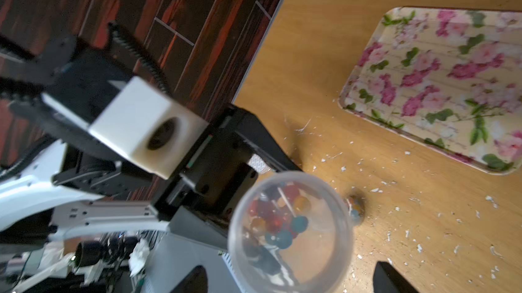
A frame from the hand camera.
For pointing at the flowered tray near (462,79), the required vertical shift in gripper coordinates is up.
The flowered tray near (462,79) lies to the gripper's right.
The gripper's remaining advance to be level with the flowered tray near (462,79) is 28.6 centimetres.
